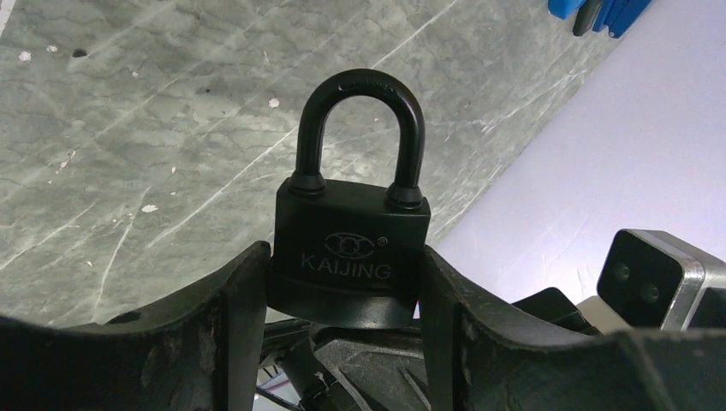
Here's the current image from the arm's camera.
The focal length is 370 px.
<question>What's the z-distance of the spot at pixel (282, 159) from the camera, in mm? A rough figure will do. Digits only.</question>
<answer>257</answer>
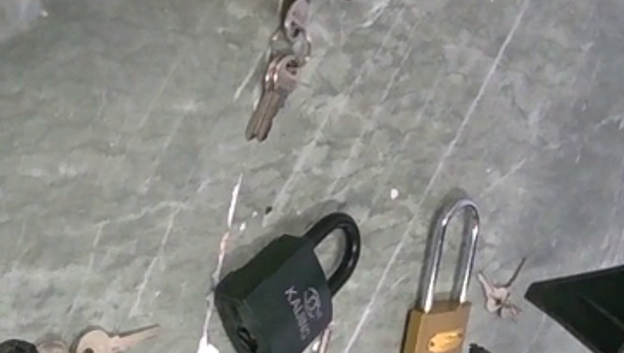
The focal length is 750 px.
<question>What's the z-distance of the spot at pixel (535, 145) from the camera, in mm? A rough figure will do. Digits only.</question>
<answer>533</answer>
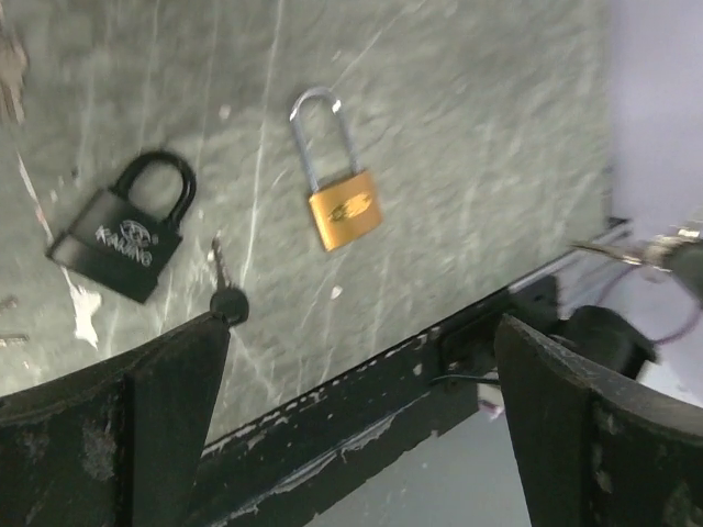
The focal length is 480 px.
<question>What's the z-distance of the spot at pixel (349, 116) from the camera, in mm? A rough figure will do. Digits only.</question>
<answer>370</answer>
